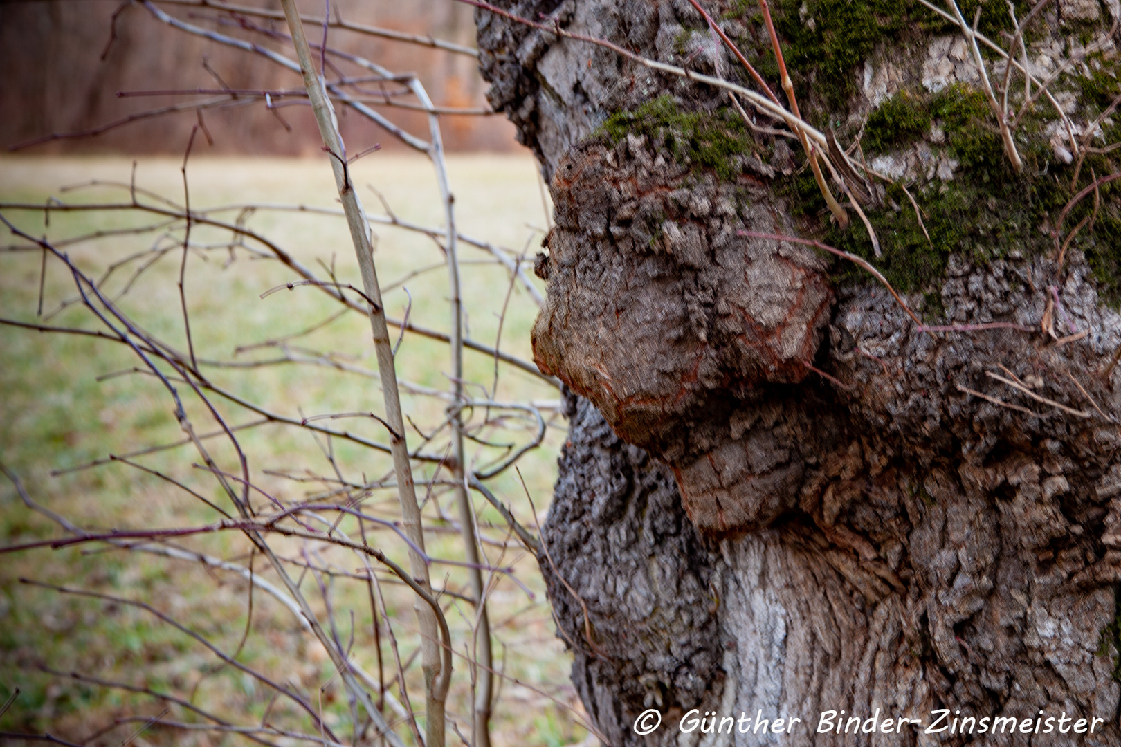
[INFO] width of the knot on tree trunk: 8.5 inches
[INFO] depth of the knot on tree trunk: 27.3 inches
